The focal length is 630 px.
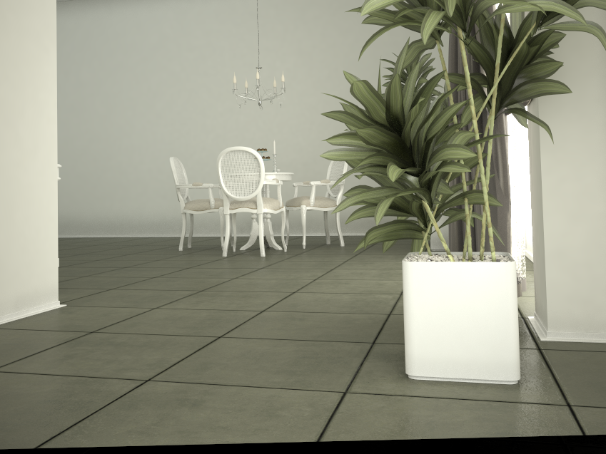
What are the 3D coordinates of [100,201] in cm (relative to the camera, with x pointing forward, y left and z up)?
(1002, 325, 41)

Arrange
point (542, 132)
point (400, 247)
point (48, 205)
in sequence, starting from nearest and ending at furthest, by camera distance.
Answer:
point (542, 132), point (48, 205), point (400, 247)

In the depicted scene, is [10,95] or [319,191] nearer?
[10,95]

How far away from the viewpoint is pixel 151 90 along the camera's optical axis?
9.71m

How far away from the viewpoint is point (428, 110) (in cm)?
188

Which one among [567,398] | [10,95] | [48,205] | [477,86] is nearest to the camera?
[567,398]

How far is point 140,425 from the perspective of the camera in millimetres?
1595

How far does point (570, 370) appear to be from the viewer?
2.03 m

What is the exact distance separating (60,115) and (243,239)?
13.2 feet

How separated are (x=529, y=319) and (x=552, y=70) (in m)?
1.16

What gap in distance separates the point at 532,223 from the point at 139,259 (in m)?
4.14

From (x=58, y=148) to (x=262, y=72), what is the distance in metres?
3.67

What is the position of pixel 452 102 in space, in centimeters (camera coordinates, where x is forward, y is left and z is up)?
(214, -51, 43)

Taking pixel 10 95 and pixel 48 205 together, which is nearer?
pixel 10 95

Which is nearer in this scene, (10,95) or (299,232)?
(10,95)

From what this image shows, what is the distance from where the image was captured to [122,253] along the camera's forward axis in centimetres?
680

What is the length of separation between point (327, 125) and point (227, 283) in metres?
5.28

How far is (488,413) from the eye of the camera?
165 cm

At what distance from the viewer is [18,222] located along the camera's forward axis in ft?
10.1

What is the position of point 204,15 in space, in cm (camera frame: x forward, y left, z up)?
(945, 152, 327)

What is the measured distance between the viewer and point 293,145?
9.22 meters

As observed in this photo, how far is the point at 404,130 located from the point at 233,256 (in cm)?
455

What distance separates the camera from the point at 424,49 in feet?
8.01
